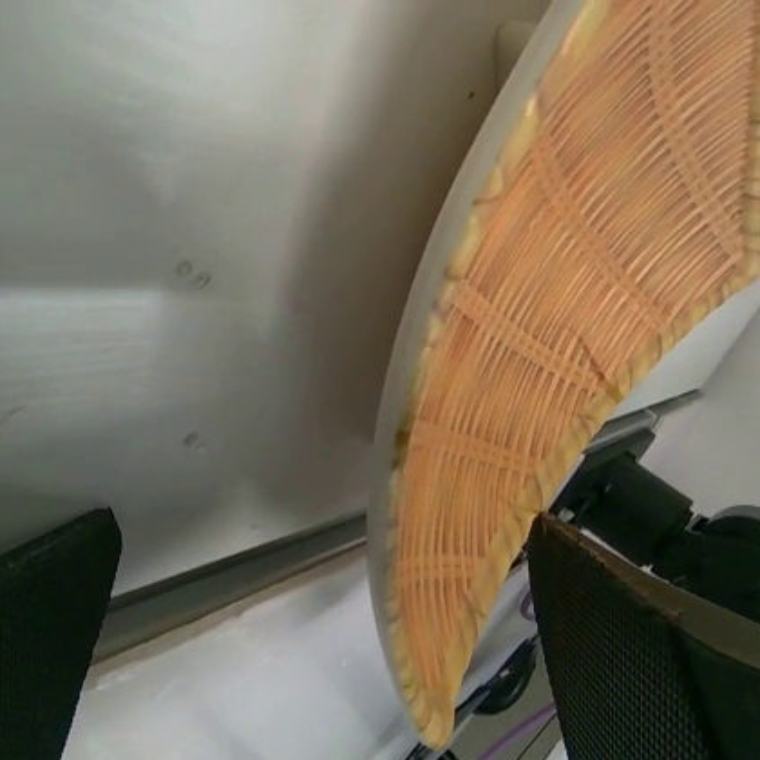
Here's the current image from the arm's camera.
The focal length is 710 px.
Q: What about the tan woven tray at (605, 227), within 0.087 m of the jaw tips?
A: No
